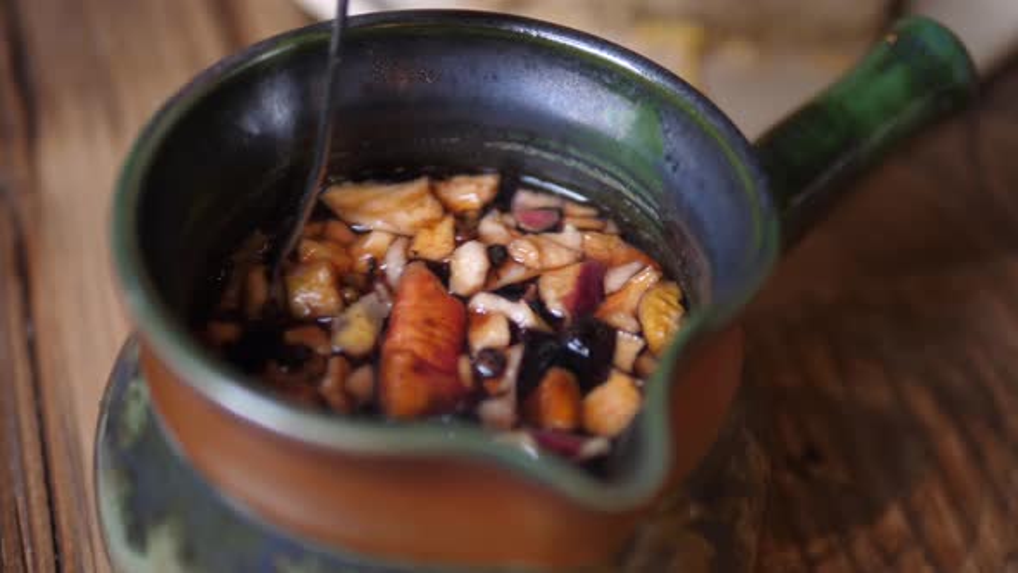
From this photo, how wide is the dried fruit piece at x=421, y=349? Use millimetres. Answer in JSON.
Answer:
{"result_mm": 14}
Which one is less deep in the scene, the pot rim at x=432, y=435 or the dried fruit piece at x=421, y=349? Answer in JSON.
Answer:
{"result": "pot rim"}
Figure out the length of the pot rim at x=432, y=435. Use millimetres. Answer in JSON.
Answer:
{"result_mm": 103}
how far between the raisin at x=589, y=351 and the pot rim at x=432, y=435
Use millimetres. Answer in JSON.
Answer:
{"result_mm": 72}
Estimate, in the real 3D scene, the distance from the dried fruit piece at x=421, y=349 to the pot handle at x=863, y=118. Use millimetres. Answer in JSON.
Answer:
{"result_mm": 110}
